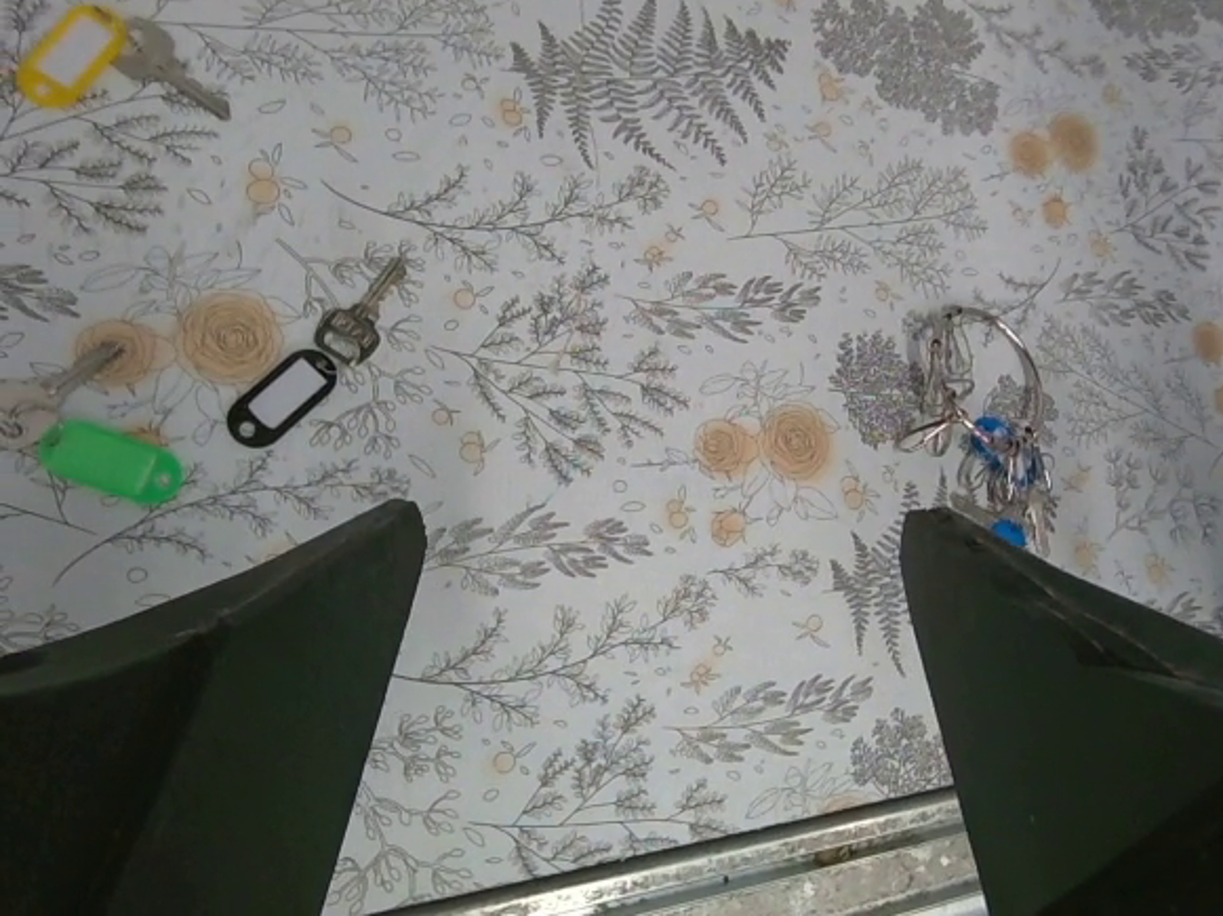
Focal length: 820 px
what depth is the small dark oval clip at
approximately 33.7 centimeters
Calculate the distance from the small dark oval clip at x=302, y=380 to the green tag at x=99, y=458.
approximately 7.7 centimeters
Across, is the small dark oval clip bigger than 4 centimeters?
no
